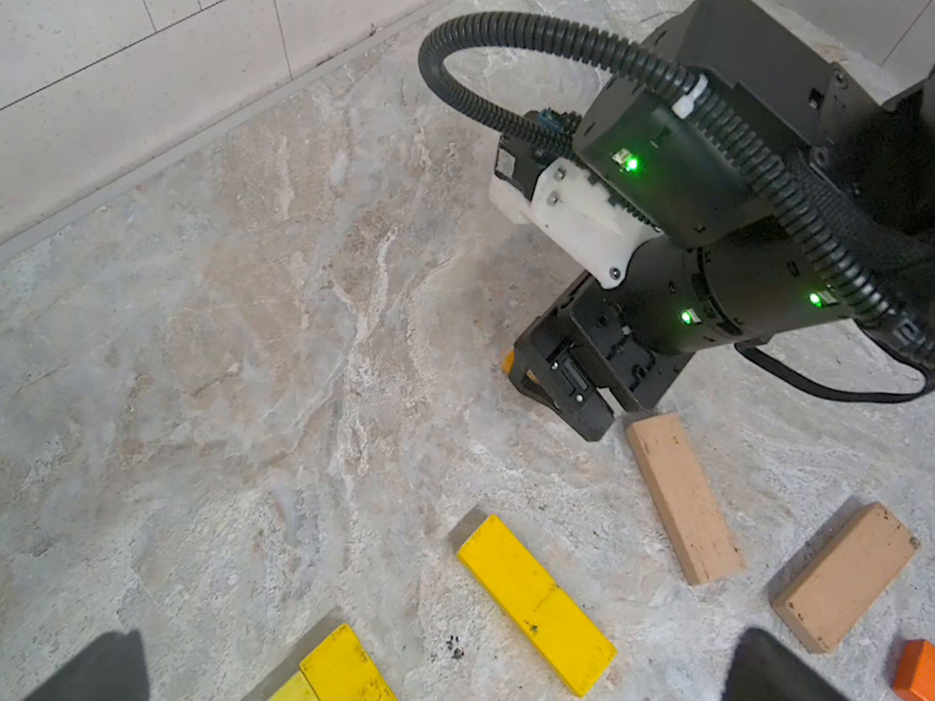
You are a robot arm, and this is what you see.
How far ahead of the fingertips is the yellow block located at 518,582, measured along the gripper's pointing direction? 16.5 cm.
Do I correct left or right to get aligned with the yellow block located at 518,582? Right.
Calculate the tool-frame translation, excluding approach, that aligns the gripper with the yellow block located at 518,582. 4.4 cm to the right, 18.3 cm down.
